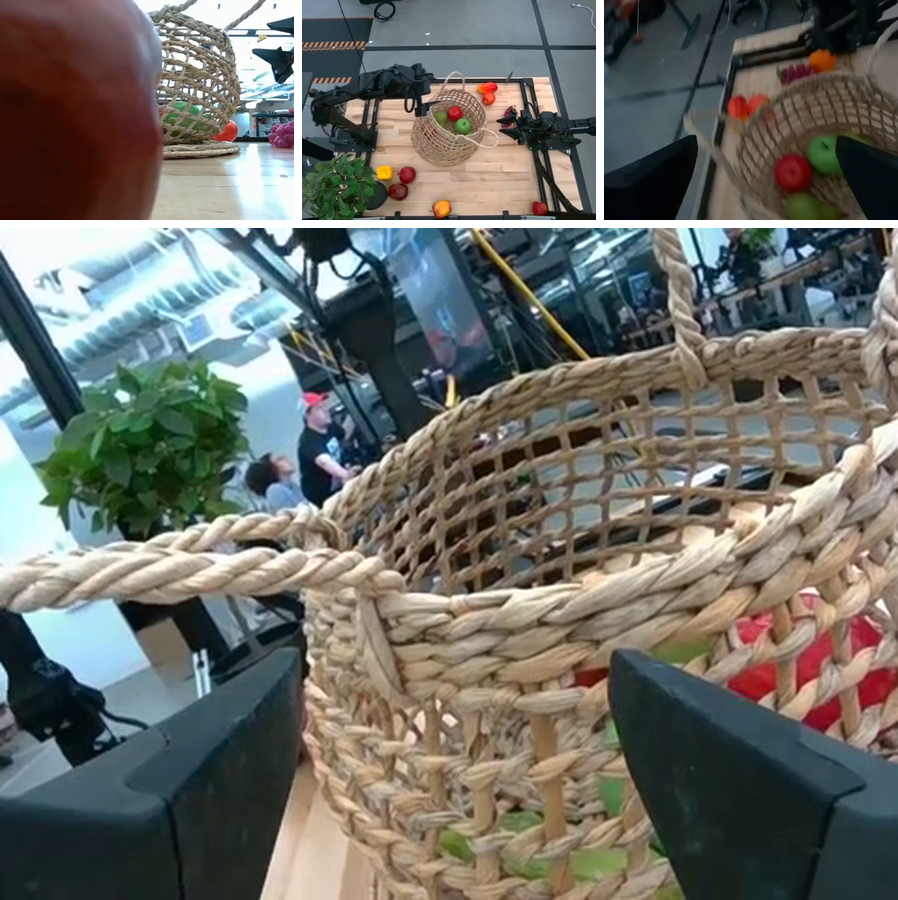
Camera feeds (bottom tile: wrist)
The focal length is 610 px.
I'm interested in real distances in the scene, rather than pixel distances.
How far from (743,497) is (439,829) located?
0.280m

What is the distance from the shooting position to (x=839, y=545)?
0.155m

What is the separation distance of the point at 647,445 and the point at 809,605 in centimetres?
26.6

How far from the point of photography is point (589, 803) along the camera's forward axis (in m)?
0.165

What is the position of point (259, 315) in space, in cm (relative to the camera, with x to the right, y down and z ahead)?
(-142.8, -187.4, 450.5)

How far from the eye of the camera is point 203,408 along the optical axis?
0.589 m

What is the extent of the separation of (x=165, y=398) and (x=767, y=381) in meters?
0.513

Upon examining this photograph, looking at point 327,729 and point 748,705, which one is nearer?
point 748,705

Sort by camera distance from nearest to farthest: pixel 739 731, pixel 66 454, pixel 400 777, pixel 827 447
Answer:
pixel 739 731
pixel 400 777
pixel 827 447
pixel 66 454

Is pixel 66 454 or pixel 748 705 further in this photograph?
pixel 66 454

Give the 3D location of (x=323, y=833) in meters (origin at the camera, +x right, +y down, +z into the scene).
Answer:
(-0.099, 0.211, 0.471)

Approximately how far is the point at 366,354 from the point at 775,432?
0.477m

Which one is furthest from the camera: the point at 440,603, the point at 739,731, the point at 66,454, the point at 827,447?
the point at 66,454

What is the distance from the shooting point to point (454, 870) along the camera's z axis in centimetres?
18.5

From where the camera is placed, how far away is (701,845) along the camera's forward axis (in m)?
0.082

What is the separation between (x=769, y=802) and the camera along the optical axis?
0.227ft

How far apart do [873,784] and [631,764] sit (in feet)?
0.134

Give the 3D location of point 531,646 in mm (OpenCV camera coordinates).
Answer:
(19, 20, 149)

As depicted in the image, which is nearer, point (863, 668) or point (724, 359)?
point (863, 668)

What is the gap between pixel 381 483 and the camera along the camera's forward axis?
1.157 ft

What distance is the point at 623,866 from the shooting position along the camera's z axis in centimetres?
16.7

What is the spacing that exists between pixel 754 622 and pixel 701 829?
8.1 centimetres

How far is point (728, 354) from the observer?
0.335m
